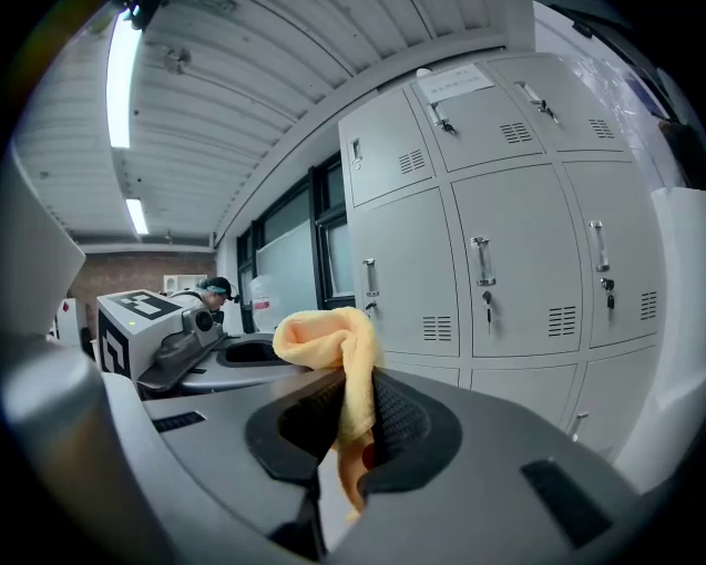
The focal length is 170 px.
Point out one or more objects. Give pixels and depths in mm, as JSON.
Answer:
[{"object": "cloth", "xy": [326, 330], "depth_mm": 114}]

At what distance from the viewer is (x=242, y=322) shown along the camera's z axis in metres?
3.36

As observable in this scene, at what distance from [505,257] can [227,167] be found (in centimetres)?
281.8

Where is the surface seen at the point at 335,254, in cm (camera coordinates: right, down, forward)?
(-17.8, -28.4, 166.6)

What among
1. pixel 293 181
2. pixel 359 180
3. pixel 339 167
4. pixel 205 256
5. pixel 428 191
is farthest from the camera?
pixel 205 256

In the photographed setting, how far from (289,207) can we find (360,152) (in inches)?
80.82

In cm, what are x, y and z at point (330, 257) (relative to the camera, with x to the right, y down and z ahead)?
(-22.9, -25.7, 170.9)

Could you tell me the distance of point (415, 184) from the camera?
0.39 m

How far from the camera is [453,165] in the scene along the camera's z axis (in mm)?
329

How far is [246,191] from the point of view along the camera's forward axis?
6.940 ft

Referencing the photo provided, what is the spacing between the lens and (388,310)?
0.46 meters

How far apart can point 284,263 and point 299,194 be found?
95.8cm

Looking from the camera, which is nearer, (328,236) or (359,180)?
(359,180)

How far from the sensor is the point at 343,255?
5.273ft

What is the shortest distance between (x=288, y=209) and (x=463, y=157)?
238.4 centimetres

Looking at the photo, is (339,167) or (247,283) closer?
(339,167)

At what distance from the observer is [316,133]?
127.1 cm

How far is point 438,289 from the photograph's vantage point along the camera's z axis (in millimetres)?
379
